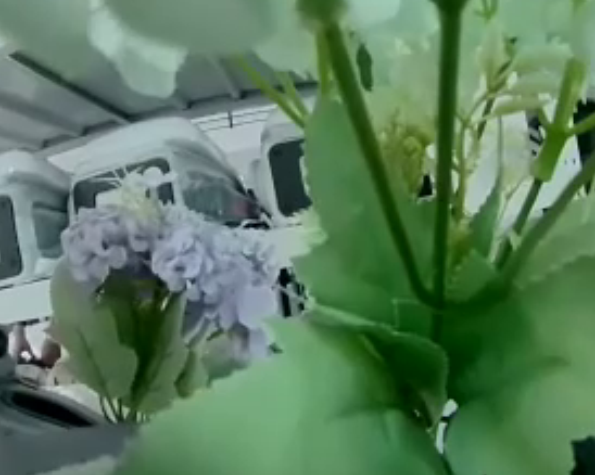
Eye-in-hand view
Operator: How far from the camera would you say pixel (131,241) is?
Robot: Approx. 16.1 cm
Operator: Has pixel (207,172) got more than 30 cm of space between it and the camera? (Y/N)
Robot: Y
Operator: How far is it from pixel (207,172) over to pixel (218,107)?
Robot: Approx. 49.4 cm
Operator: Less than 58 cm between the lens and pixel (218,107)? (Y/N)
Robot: N
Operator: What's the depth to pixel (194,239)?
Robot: Approx. 16.7 cm
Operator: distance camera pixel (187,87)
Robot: Approx. 91.7 cm
